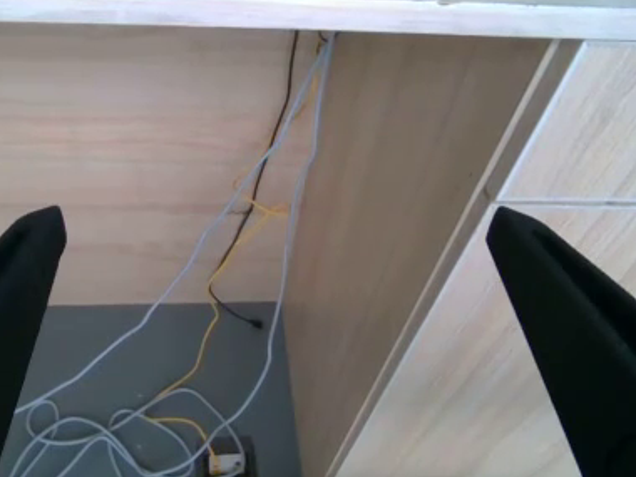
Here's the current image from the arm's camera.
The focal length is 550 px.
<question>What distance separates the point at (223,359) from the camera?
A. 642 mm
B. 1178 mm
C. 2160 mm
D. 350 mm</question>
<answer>B</answer>
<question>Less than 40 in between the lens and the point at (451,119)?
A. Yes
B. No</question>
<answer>A</answer>
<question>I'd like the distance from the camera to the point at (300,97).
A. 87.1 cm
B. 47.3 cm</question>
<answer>A</answer>
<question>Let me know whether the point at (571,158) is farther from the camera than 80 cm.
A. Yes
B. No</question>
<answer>B</answer>
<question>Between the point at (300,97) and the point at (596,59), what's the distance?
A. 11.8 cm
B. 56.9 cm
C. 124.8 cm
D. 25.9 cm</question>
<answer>B</answer>
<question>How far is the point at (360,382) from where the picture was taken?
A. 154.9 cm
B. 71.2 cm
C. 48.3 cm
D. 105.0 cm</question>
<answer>B</answer>
